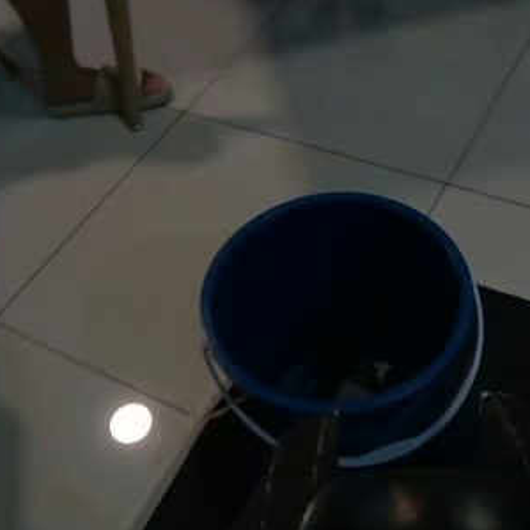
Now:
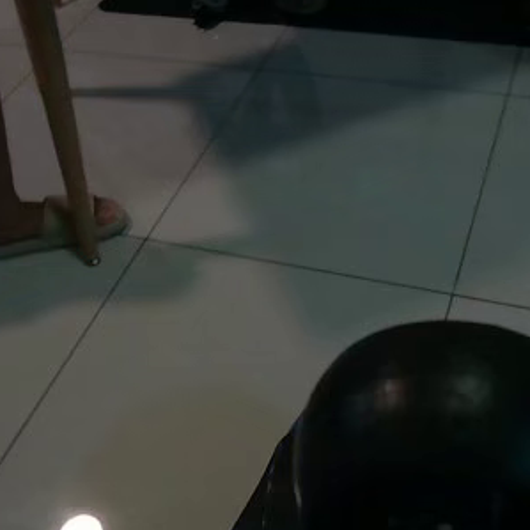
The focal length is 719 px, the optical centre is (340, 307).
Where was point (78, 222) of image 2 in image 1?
[124, 87]
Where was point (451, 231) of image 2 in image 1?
[459, 129]
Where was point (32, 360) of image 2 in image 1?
[71, 202]
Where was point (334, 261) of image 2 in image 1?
[346, 145]
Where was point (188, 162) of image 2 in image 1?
[233, 49]
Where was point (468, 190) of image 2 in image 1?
[486, 94]
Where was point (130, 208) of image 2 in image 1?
[175, 84]
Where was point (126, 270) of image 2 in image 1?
[163, 136]
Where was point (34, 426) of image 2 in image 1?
[63, 254]
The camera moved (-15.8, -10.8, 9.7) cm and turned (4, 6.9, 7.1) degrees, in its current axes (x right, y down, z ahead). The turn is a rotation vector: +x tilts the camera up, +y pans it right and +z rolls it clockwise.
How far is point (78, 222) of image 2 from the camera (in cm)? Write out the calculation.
Match in image 1: (124, 87)
Lens distortion: small
Corrected for the turn = (124, 87) rotated by (-4, -6.9, -7.1) degrees = (7, 166)
Shift in x = 7 - 78 = -71 px
Pixels from centre = 7 - 340 = -333 px
Depth = (focal length · move right - pixels from centre · move ahead) / shift = (719 · (-15.8) - (-333) · 9.7) / (-71) = (-11360.2 - (-3230.1)) / (-71) = -8130.1 / (-71) = 114.5 cm
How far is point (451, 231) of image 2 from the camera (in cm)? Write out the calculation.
Match in image 1: (459, 129)
Lens distortion: small
Corrected for the turn = (459, 129) rotated by (-4, -6.9, -7.1) degrees = (351, 175)
Shift in x = 351 - 451 = -100 px
Pixels from centre = 351 - 340 = 11 px
Depth = (focal length · move right - pixels from centre · move ahead) / shift = (719 · (-15.8) - 11 · 9.7) / (-100) = (-11360.2 - 106.7) / (-100) = -11466.9 / (-100) = 114.7 cm
